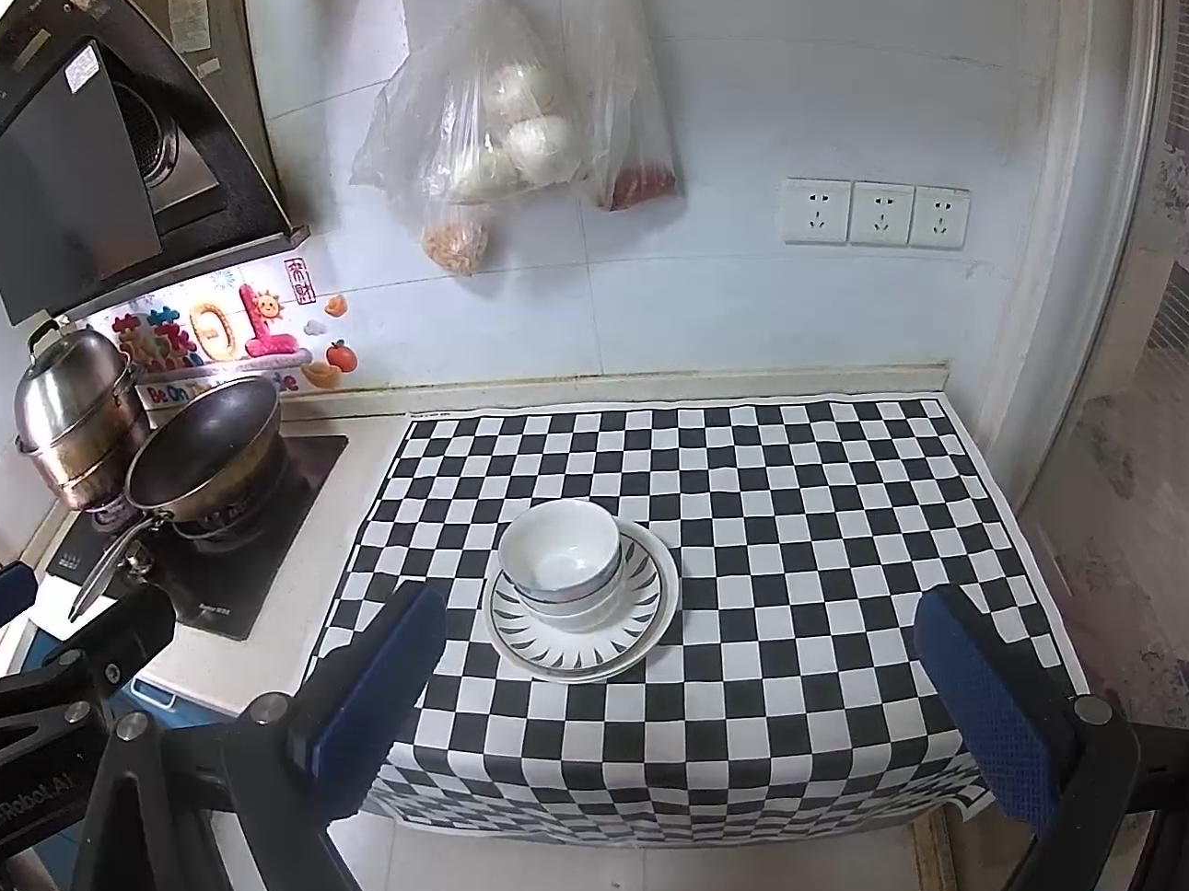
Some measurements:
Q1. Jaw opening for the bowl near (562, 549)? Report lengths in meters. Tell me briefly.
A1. About 0.117 meters across.

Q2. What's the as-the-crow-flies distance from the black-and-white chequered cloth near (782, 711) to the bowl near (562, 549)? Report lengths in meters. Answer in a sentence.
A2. It comes to 0.276 meters.

